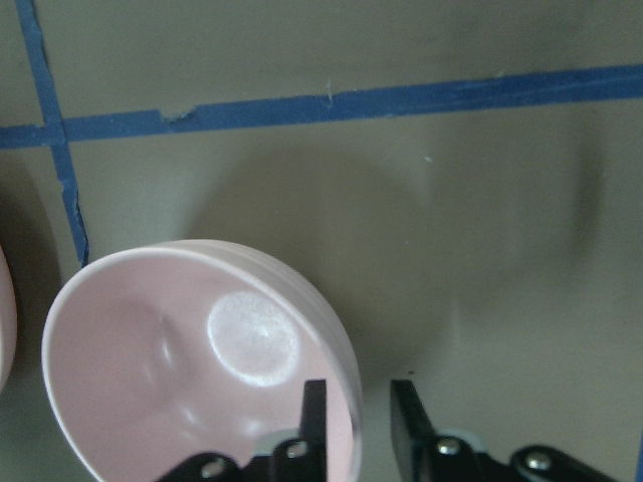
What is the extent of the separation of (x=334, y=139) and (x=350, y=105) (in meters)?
0.013

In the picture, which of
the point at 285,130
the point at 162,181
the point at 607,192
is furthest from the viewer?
the point at 162,181

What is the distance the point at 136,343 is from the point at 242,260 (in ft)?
0.245

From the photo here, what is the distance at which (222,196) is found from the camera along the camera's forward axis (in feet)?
0.629

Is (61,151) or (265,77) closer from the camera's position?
(265,77)

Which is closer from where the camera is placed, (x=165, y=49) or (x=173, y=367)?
(x=165, y=49)

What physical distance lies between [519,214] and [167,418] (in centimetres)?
17.0

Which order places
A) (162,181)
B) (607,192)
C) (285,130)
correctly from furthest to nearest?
1. (162,181)
2. (285,130)
3. (607,192)

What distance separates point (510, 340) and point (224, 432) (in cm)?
13.2

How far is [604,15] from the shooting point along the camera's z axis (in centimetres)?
13.9

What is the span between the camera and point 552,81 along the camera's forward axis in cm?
14.8

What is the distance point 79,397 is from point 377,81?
163 millimetres

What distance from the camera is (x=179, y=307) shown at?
0.206 meters

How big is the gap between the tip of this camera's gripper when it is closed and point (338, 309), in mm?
45

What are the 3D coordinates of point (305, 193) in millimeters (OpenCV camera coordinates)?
(-7, -19, 182)

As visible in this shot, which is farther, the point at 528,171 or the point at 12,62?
the point at 12,62

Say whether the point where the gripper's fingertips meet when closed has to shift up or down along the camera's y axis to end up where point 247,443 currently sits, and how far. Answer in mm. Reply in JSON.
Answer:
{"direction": "down", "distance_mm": 34}

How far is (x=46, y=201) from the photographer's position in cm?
21.7

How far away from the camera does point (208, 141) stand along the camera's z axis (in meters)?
0.186

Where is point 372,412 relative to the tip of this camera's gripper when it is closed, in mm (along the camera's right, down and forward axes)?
(10, 17, 46)

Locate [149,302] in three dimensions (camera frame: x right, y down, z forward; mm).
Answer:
(-74, 26, 198)

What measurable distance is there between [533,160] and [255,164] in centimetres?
10.1

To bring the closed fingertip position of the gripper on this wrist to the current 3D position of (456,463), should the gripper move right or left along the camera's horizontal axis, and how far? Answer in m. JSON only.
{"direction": "right", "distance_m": 0.018}

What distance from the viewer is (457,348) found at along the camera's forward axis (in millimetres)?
186

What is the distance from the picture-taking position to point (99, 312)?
0.180 metres

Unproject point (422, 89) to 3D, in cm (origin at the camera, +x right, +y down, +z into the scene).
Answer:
(3.4, -5.2, 15.9)

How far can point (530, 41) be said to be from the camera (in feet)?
0.480
